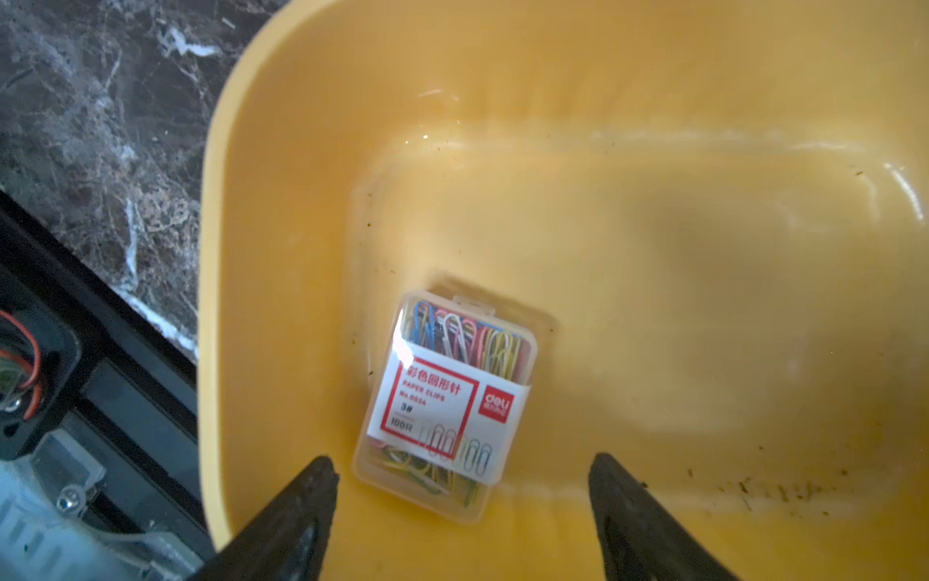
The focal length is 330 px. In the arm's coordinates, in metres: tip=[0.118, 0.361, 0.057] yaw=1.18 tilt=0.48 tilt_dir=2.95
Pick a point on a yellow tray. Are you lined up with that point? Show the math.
Yellow tray: pixel (656, 172)
Where the gripper would land: (470, 444)
Error right in the image ≈ 0.072 m
Error up in the image ≈ 0.095 m
Image right, in the arm's axes = (cos(yaw), sin(yaw)) = (cos(1.18), sin(1.18)) = (0.381, 0.925)
Image up, in the arm's axes = (-sin(yaw), cos(yaw)) = (-0.925, 0.381)
Move = error right · image right + error up · image up = 0.072 · (0.381, 0.925) + 0.095 · (-0.925, 0.381) = (-0.060, 0.103) m
New position = tip + move = (0.118, 0.361) + (-0.060, 0.103) = (0.058, 0.464) m
Distance to move = √((-0.060)² + 0.103²) = 0.119 m
Lined up (within 0.02 m)? 0.119 ≥ 0.02, so no
